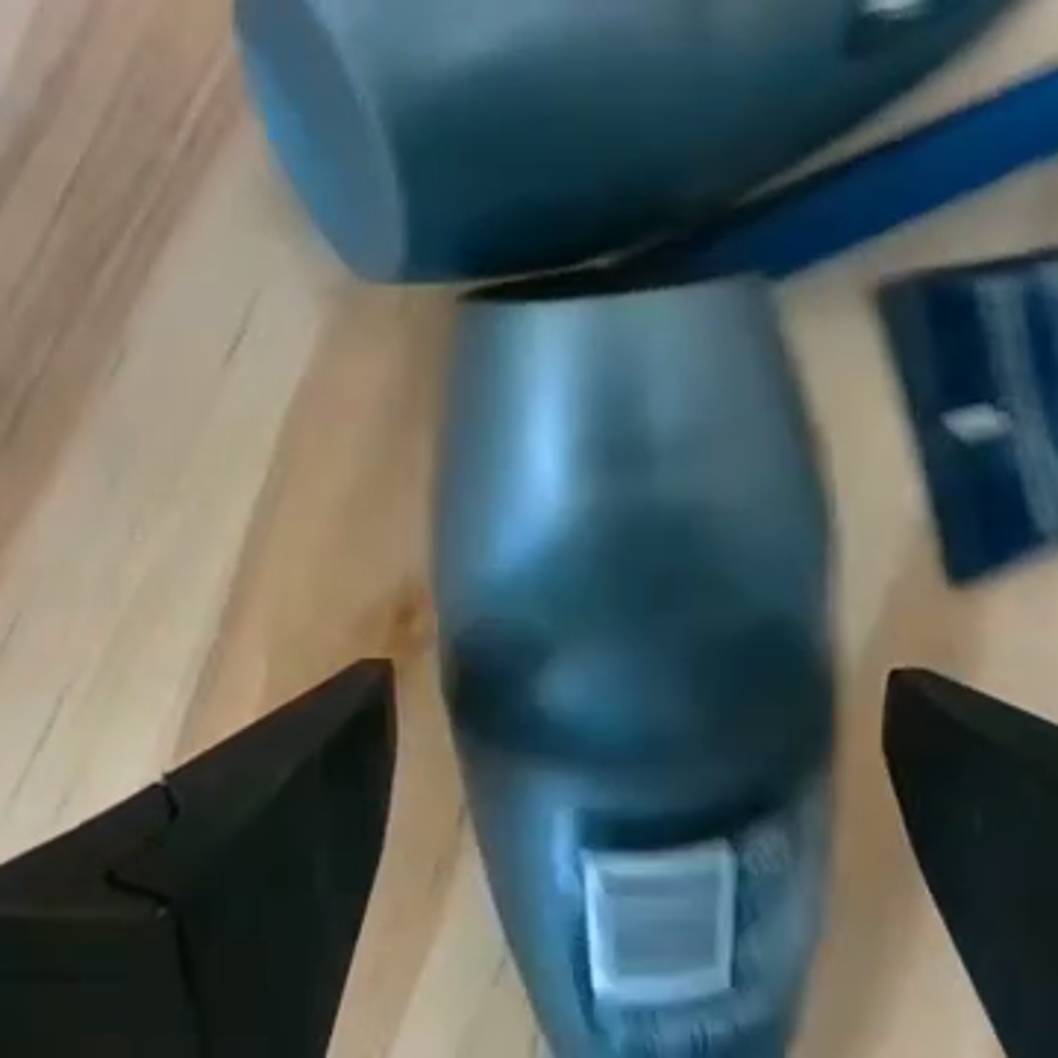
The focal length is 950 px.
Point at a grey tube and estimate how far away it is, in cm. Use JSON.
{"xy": [621, 662], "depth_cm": 10.3}
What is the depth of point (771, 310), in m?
0.104
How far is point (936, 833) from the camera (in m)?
0.095
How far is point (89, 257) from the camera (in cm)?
11.8
